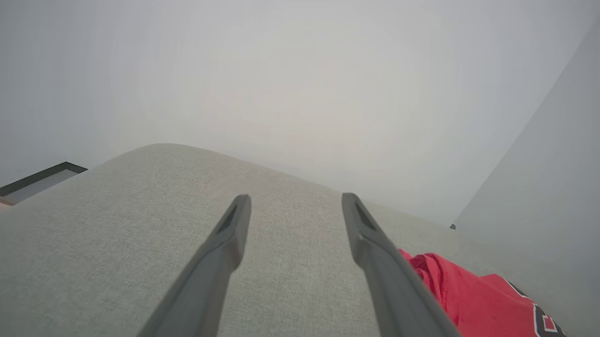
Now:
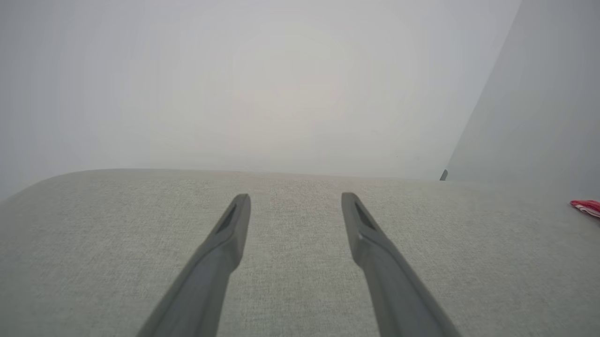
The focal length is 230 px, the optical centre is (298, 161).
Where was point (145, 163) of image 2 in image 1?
[216, 151]
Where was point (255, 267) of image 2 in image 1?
[311, 229]
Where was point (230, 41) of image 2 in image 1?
[310, 82]
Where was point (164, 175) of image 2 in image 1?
[251, 163]
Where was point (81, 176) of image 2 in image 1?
[196, 148]
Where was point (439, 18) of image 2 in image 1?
[471, 101]
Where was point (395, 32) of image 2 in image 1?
[434, 104]
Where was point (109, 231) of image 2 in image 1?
[224, 186]
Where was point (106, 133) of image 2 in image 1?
[197, 122]
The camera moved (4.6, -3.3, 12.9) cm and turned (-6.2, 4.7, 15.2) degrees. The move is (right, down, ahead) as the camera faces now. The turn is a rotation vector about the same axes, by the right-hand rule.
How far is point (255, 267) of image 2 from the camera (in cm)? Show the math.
In image 1: (311, 229)
Lens distortion: small
Without the rotation = (311, 229) rotated by (6.2, -4.7, -15.2) degrees = (306, 200)
Parallax in y = 200 - 267 = -67 px
Pixels from centre = 200 - 161 = 39 px
Depth = (focal length * move down - pixels from centre * move ahead) / parallax = (230 * (-3.3) - 39 * 12.9) / (-67) = (-759 - 503.1) / (-67) = -1262.1 / (-67) = 18.8 cm
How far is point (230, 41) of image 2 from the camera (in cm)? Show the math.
In image 1: (310, 82)
Lens distortion: small
Without the rotation = (310, 82) rotated by (6.2, -4.7, -15.2) degrees = (266, 55)
Parallax in x = 266 - 230 = 36 px
Pixels from centre = 266 - 298 = -32 px
Depth = (focal length * move right - pixels from centre * move ahead) / parallax = (230 * 4.6 - (-32) * 12.9) / 36 = (1058 - (-412.8)) / 36 = 1470.8 / 36 = 40.9 cm
